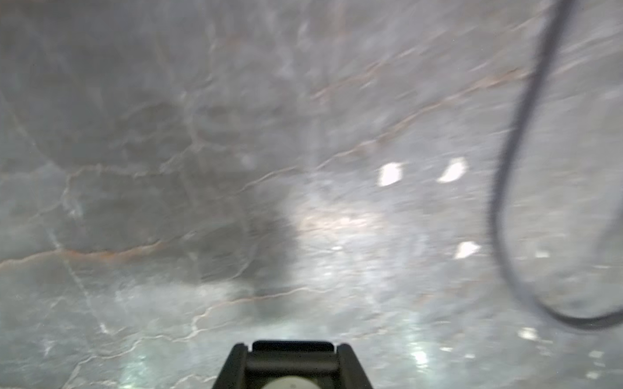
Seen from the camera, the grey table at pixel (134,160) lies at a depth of 9 cm.
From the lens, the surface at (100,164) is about 9 cm away.
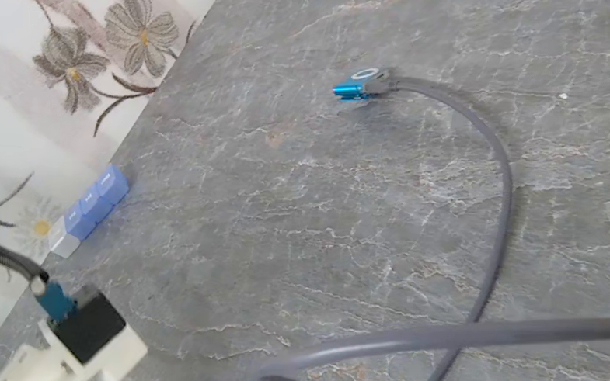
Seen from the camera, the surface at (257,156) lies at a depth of 50 cm.
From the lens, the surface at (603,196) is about 29 cm away.
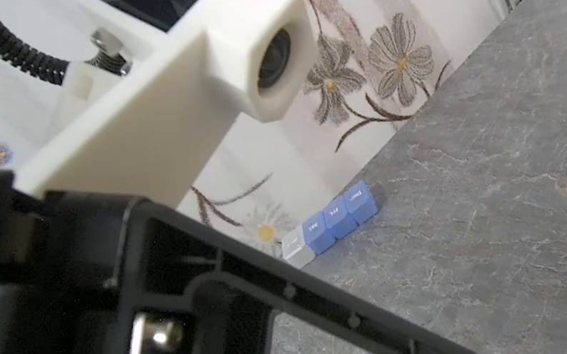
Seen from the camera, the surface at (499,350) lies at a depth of 30 cm.
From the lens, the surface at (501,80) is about 52 cm away.
